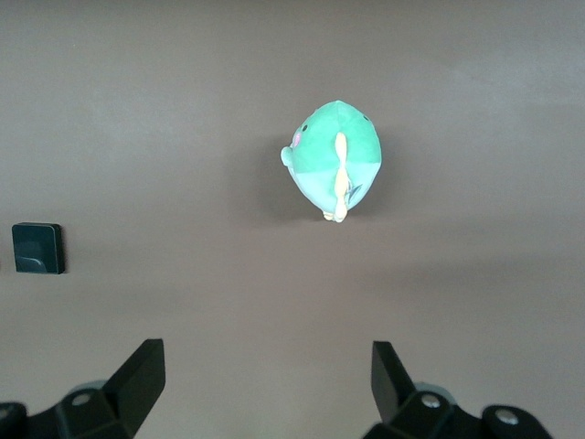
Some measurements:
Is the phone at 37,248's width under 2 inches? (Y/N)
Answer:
N.
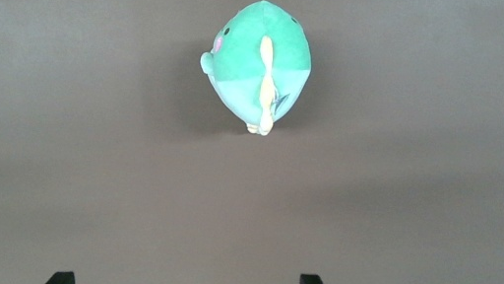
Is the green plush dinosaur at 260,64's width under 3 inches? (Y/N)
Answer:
N.
